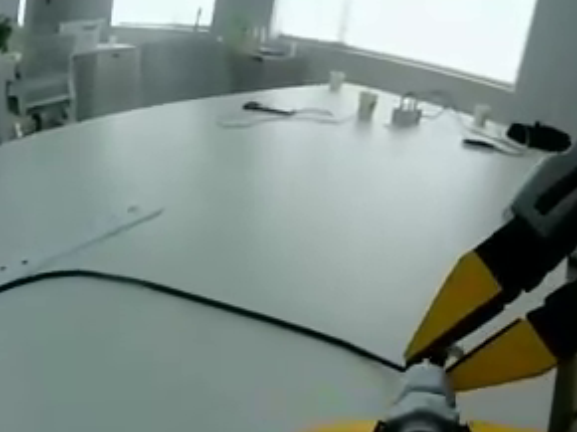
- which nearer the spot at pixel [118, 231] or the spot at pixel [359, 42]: The spot at pixel [118, 231].
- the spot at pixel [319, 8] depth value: 2.8m.
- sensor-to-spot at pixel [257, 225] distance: 0.6m.
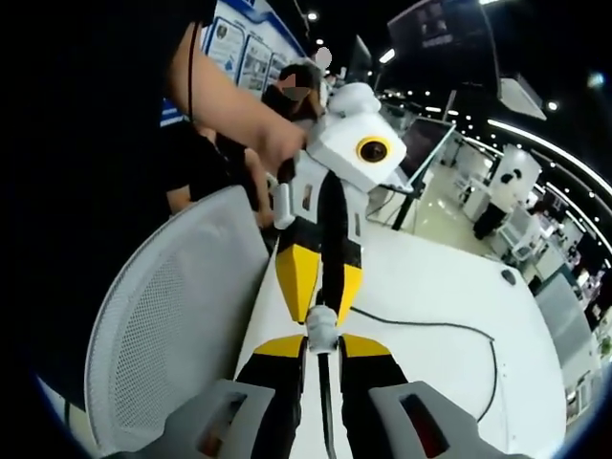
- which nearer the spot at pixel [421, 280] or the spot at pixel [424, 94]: The spot at pixel [421, 280].
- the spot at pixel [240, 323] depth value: 0.3m.
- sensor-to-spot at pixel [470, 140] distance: 3.9m.
